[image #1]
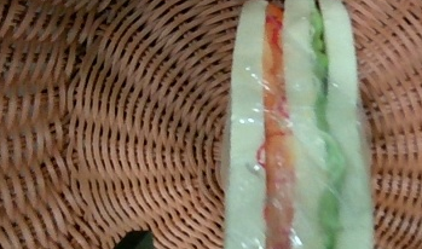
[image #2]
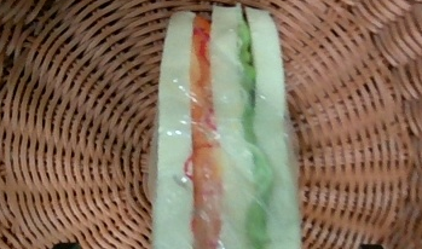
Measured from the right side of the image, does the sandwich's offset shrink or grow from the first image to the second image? grow
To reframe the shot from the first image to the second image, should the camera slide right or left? right
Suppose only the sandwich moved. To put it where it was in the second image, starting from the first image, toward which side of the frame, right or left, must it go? left
